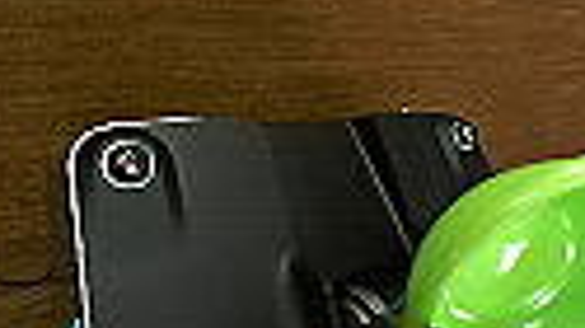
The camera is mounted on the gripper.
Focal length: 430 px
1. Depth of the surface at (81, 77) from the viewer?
Approximately 65 centimetres
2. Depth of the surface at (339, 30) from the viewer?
Approximately 87 centimetres
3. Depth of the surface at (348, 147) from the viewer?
Approximately 68 centimetres
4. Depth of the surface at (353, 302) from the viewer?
Approximately 44 centimetres
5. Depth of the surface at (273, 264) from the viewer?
Approximately 49 centimetres
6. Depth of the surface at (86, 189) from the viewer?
Approximately 45 centimetres
